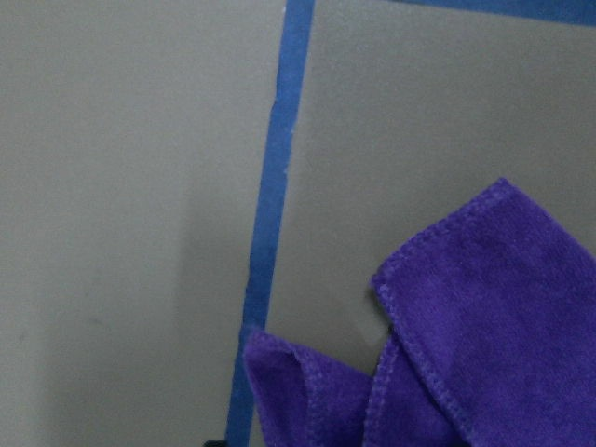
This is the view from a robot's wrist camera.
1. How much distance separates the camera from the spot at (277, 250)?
Roughly 164 millimeters.
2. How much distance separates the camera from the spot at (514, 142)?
Roughly 153 millimeters.
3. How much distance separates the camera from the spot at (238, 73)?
Roughly 157 millimeters.
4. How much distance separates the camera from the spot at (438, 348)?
Roughly 155 millimeters.
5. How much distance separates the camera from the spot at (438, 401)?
Roughly 155 millimeters.
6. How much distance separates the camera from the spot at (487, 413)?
Roughly 154 millimeters.
